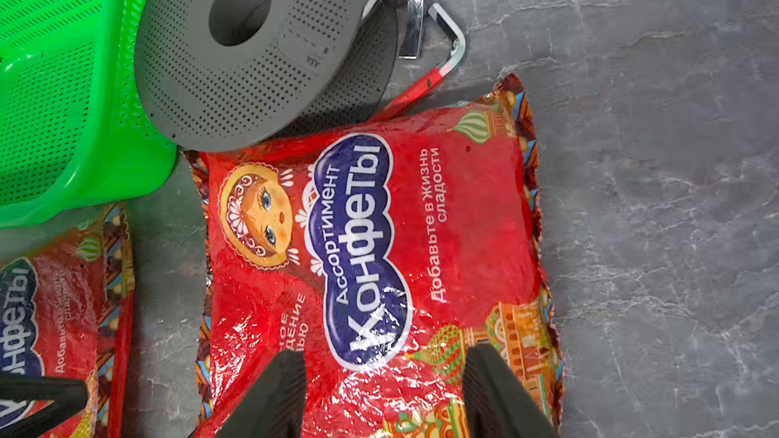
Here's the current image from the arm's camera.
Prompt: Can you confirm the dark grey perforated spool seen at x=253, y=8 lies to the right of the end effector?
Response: No.

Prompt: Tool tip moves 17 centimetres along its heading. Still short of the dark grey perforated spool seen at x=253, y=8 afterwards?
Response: Yes.

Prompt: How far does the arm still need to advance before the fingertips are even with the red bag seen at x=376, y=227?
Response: Something like 10.6 centimetres.

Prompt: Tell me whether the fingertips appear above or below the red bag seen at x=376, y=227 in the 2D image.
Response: The fingertips appear below the red bag seen at x=376, y=227 in the 2D image.

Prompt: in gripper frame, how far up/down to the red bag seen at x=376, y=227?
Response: It's 2.8 centimetres down in the gripper's frame.

